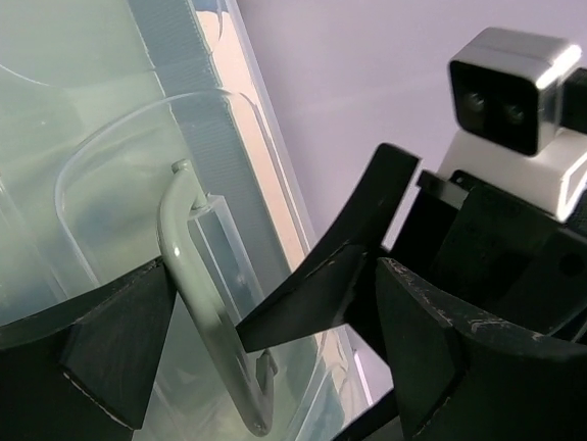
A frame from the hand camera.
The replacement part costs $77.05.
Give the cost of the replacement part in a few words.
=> $77.05
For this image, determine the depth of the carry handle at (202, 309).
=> approximately 14.2 centimeters
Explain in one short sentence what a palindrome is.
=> A palindrome is a word or phrase that reads the same forwards and backwards.
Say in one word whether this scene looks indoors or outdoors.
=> Indoors
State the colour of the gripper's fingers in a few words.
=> Black
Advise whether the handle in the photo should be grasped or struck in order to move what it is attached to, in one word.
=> Grasped
